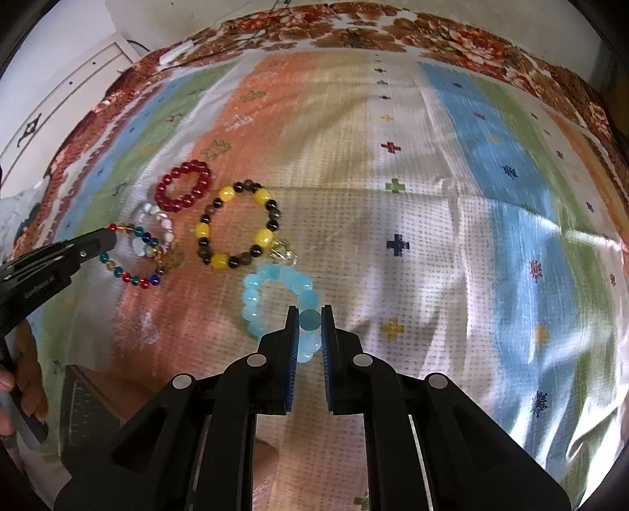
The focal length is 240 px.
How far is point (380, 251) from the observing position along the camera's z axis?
0.166 metres

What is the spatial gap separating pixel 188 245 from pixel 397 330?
0.179 metres

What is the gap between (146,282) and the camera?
0.579 ft

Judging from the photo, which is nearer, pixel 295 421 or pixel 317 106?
pixel 295 421

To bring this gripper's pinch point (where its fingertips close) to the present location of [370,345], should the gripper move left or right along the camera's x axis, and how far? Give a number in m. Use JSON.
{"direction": "right", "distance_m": 0.034}

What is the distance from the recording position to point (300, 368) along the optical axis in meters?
0.140

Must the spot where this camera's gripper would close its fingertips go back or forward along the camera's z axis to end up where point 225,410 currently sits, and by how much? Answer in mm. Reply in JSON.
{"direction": "back", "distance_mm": 77}

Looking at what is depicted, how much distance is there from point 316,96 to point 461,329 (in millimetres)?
314

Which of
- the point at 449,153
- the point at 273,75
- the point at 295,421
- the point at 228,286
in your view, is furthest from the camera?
the point at 273,75

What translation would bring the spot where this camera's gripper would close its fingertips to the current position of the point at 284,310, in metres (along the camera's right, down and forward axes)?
(-0.021, -0.001, 0.029)

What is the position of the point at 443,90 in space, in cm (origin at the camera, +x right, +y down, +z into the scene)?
(20.5, -26.3, 27.3)

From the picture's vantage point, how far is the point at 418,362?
0.434 feet

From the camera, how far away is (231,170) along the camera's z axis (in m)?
0.224

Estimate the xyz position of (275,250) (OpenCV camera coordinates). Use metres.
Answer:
(-0.028, -0.005, 0.177)

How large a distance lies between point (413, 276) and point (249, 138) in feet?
0.736

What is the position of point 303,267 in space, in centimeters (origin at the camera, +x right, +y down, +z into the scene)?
(-0.7, 0.7, 17.0)

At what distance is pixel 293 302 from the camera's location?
16.0cm

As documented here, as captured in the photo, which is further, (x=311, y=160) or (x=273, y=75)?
(x=273, y=75)

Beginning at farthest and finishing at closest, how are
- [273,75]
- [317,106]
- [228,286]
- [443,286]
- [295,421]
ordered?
[273,75] > [317,106] > [228,286] > [443,286] > [295,421]

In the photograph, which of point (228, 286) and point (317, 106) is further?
point (317, 106)

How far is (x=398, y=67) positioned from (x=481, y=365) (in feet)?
1.521

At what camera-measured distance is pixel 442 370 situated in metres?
0.128

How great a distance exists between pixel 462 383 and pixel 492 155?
239 millimetres

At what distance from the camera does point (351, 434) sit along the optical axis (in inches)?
4.50

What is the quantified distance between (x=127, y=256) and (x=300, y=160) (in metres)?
0.199

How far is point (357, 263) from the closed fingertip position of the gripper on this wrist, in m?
0.056

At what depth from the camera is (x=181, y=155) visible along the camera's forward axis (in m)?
0.252
